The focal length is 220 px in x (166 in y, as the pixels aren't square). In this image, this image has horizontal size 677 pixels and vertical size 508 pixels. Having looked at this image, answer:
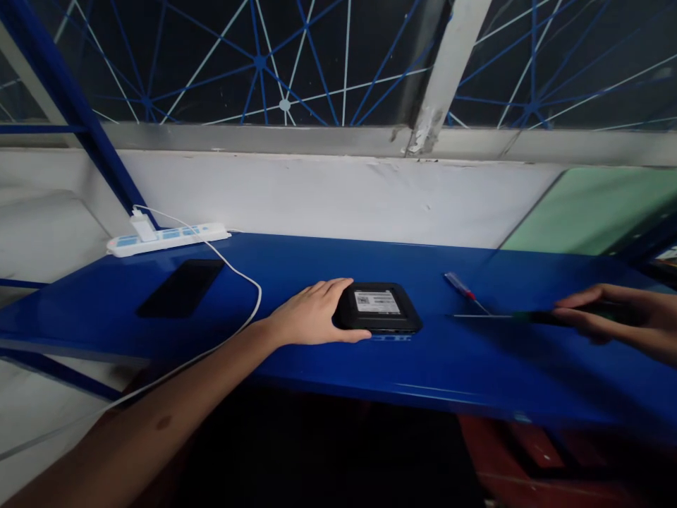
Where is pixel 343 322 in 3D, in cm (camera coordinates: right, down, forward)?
(0.5, 12.1, 29.9)

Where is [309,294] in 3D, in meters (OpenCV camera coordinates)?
(-0.045, 0.078, 0.319)

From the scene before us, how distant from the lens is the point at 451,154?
0.503 meters

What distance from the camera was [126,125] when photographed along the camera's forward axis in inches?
17.33

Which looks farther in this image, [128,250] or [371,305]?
[128,250]

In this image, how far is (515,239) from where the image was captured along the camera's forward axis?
0.573 metres

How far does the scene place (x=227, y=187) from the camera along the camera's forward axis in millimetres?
478

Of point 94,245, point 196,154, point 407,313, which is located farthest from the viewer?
point 94,245

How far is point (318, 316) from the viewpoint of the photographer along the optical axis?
28.5 cm

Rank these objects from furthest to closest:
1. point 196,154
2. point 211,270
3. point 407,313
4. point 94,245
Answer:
point 94,245 > point 196,154 > point 211,270 > point 407,313

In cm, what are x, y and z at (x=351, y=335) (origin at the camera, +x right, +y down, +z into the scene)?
(1.4, 13.7, 28.7)

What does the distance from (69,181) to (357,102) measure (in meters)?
0.733

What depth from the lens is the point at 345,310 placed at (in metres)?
0.315

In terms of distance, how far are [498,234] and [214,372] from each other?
64.6 centimetres

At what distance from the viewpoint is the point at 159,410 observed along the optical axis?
6.82 inches

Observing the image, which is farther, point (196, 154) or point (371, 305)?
point (196, 154)

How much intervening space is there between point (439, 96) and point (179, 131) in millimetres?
540

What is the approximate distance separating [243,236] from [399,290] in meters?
0.409

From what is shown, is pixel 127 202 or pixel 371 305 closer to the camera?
pixel 371 305

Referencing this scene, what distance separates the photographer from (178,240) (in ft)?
1.507

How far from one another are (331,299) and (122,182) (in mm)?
583

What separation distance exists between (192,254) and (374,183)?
47.5cm

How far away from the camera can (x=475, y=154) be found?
1.693 ft
